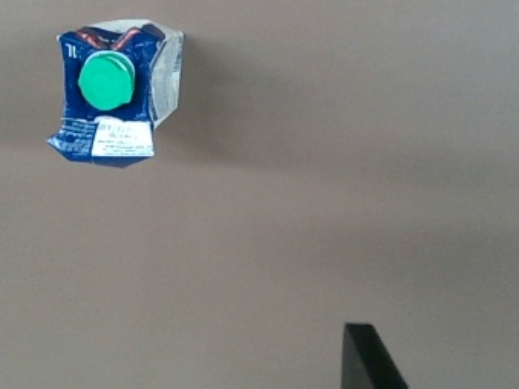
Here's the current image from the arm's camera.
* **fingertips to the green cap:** Left: 4.8 cm, up: 6.2 cm, forward: 18.2 cm.
